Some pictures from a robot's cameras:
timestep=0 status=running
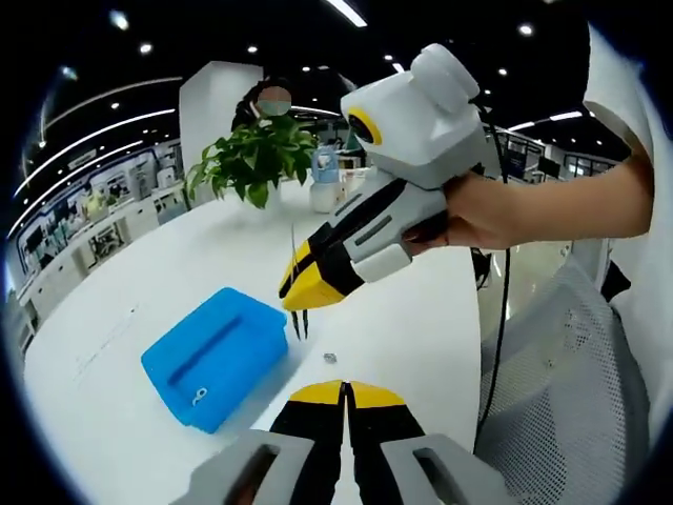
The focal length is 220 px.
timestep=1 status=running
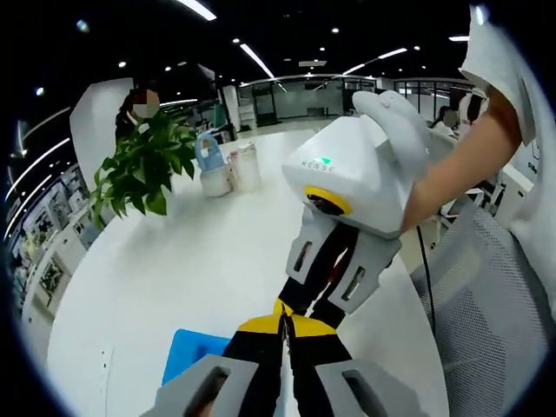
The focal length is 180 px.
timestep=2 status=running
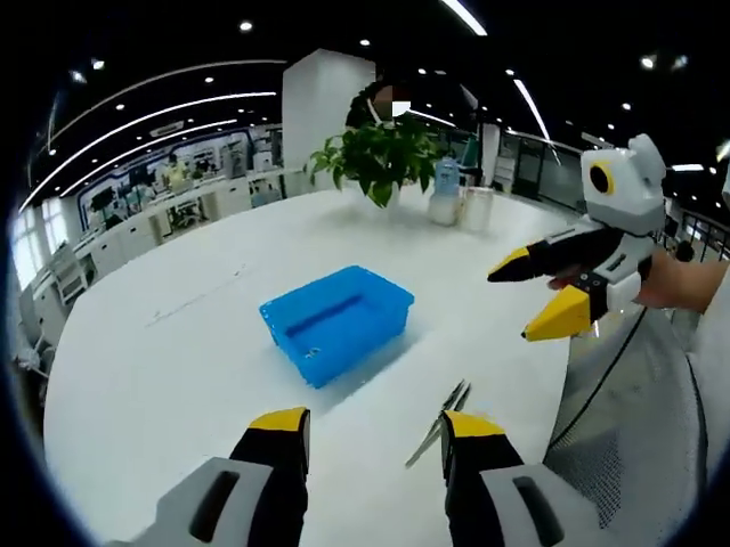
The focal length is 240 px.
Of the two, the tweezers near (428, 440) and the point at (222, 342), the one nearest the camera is the tweezers near (428, 440).
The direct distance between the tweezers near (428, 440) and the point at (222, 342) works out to three hundred one millimetres.
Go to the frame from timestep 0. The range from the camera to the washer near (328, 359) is two hundred fifty-three millimetres.
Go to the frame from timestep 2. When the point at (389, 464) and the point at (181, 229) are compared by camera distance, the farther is the point at (181, 229).
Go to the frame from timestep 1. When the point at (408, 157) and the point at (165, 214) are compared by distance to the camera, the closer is the point at (408, 157).
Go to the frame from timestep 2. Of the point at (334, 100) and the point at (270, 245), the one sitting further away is the point at (334, 100).
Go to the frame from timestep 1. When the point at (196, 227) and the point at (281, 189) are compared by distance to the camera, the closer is the point at (196, 227).
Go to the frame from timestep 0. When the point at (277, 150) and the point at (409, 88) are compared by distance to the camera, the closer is the point at (409, 88).
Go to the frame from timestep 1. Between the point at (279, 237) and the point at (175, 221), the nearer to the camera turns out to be the point at (279, 237).
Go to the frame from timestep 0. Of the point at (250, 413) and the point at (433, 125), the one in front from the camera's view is the point at (433, 125).
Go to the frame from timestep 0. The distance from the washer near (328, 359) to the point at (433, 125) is two hundred fifty-three millimetres.
